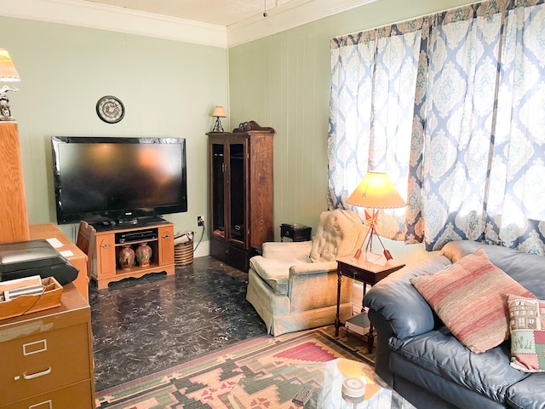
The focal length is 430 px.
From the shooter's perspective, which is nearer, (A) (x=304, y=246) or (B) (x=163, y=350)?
(B) (x=163, y=350)

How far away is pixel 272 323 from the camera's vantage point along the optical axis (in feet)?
10.9

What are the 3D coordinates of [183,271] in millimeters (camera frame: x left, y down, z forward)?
(1024, 770, 4945)

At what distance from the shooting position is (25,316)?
1.70m

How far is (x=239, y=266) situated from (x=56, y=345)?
3248mm

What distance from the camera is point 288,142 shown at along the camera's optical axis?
4.65m

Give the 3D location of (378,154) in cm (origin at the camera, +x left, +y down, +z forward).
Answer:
(-88, -42, 358)

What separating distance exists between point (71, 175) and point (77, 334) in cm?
294

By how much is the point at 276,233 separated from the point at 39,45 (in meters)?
3.11

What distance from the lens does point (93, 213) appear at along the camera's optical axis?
4.48 meters

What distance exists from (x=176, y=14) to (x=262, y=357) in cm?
384

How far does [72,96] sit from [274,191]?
2.36m

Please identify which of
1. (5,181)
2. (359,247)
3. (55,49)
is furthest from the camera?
(55,49)

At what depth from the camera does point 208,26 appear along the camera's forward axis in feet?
17.2

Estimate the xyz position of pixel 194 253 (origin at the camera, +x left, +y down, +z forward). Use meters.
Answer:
(1.00, 0.63, 5.53)

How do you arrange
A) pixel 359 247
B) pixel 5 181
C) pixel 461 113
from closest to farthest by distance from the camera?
pixel 5 181 < pixel 461 113 < pixel 359 247

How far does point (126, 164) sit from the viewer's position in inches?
182

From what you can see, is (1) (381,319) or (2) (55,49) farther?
(2) (55,49)

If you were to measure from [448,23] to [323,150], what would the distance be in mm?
1613

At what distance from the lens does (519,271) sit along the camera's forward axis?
2.49m

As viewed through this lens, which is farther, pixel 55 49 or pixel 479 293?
pixel 55 49

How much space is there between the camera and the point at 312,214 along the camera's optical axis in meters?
4.43

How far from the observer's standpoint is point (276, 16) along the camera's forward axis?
463 centimetres
